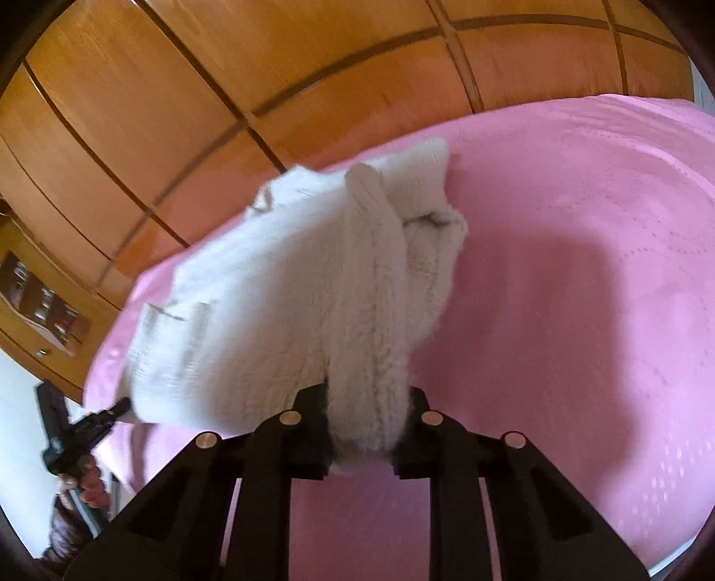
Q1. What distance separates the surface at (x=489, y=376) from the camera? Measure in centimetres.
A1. The distance from the camera to the surface at (x=489, y=376) is 14.1 cm.

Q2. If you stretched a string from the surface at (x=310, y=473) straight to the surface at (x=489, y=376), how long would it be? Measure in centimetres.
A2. A straight line from the surface at (x=310, y=473) to the surface at (x=489, y=376) would be 11.8 cm long.

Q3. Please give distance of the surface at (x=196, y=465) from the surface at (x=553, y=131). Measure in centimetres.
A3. Measured point to point, the surface at (x=196, y=465) and the surface at (x=553, y=131) are 42.4 cm apart.

